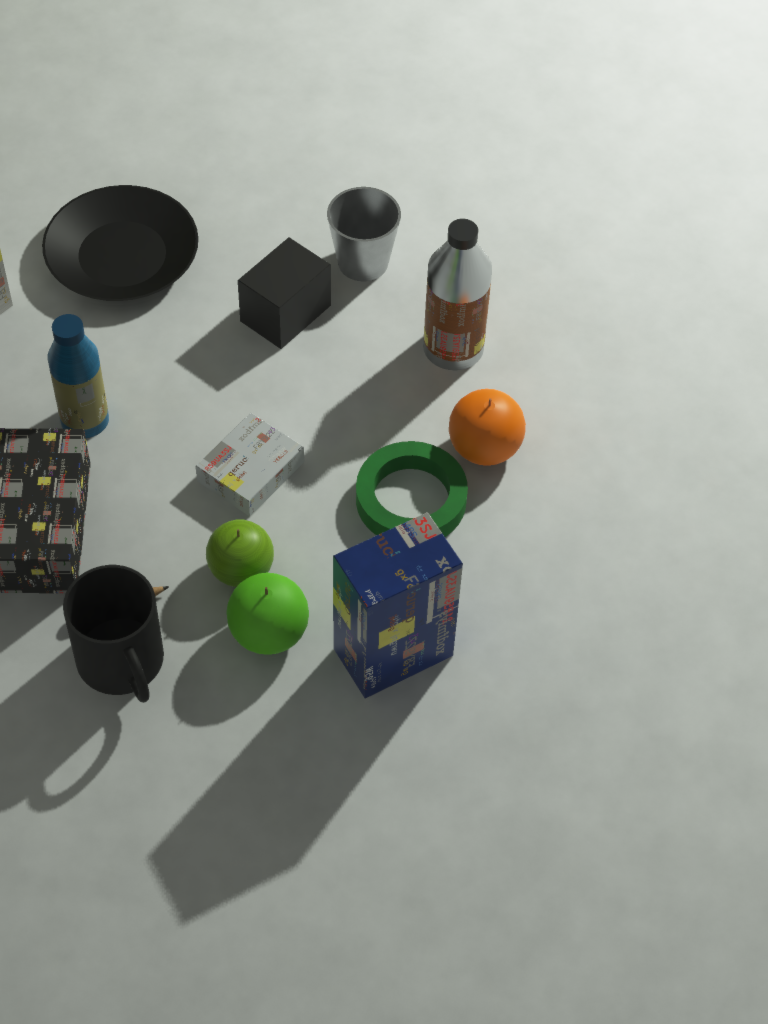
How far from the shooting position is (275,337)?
6.374 feet

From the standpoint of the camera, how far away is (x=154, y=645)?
169.0 centimetres

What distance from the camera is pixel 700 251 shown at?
2.043m

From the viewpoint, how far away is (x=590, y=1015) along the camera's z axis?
155.6cm

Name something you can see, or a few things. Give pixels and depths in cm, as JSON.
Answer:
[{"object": "box", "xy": [284, 292], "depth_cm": 190.8}]

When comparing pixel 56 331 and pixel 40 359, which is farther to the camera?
pixel 40 359

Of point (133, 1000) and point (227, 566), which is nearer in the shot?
point (133, 1000)

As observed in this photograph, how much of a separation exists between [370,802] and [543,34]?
3.412 ft

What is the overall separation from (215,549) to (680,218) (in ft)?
2.277

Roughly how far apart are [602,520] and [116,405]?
51.4 centimetres

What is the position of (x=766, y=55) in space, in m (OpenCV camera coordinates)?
(0.462, -0.552, 2.223)

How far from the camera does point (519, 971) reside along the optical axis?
1.576m

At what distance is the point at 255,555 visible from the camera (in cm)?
174.5

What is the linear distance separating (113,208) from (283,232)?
7.51 inches

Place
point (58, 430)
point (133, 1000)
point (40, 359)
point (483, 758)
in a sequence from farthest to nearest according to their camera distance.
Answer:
point (40, 359) → point (58, 430) → point (483, 758) → point (133, 1000)

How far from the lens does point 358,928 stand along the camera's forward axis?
1595 mm

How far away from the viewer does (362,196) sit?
1.988 meters

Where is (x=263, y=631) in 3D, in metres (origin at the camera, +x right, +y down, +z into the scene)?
(-0.111, 0.110, 1.693)
